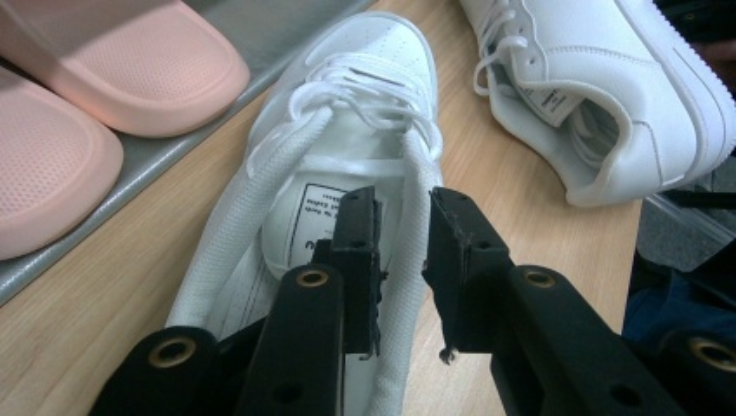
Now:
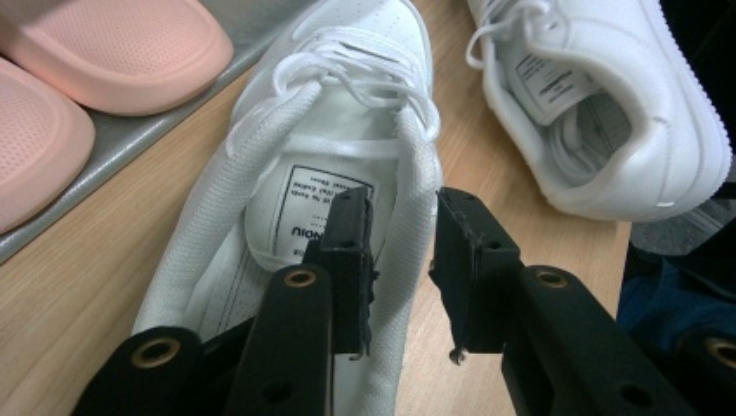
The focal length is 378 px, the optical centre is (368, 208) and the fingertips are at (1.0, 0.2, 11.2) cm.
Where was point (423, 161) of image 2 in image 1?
[427, 180]
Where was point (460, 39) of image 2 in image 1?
[466, 58]
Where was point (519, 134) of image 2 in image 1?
[531, 138]
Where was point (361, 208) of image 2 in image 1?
[370, 208]
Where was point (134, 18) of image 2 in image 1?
[160, 48]
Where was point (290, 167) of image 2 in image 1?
[304, 185]
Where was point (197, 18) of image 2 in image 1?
[216, 46]
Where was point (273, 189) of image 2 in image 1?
[288, 206]
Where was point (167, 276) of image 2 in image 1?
[193, 286]
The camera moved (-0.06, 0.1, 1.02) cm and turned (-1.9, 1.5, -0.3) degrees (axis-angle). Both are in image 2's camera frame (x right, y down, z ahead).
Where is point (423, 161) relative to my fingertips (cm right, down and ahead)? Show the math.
Match in image 1: (427, 180)
Lens distortion: small
With the camera's turn undone = (427, 180) rotated by (1.9, -1.5, 0.3) degrees = (417, 168)
Parallax in y = 168 - 161 = 7 px, too small to triangulate
Estimated depth ~ 12.4 cm
Right of the camera = (x - centre x) * depth / focal length = (423 - 368) * 12.4 / 378 = 1.8 cm
Down from the camera = (y - centre y) * depth / focal length = (161 - 208) * 12.4 / 378 = -1.5 cm
Offset = (right, down, depth) - fingertips = (1.8, -1.5, 12.4) - (1.0, 0.2, 11.2) = (0.8, -1.7, 1.2) cm
Is that point where the fingertips would close? no
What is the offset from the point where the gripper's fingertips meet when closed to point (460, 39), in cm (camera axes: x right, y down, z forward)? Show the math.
Match in image 1: (466, 58)
Lens distortion: small
With the camera's turn undone = (466, 58) rotated by (1.9, -1.5, 0.3) degrees = (458, 45)
Parallax in y = 45 - 39 = 6 px, too small to triangulate
Estimated depth ~ 32.2 cm
Right of the camera ~ 8.0 cm
Down from the camera ~ -14.6 cm
Offset = (right, down, depth) - fingertips = (8.0, -14.6, 32.2) - (1.0, 0.2, 11.2) = (7.0, -14.8, 21.0) cm
Is that point where the fingertips would close? no
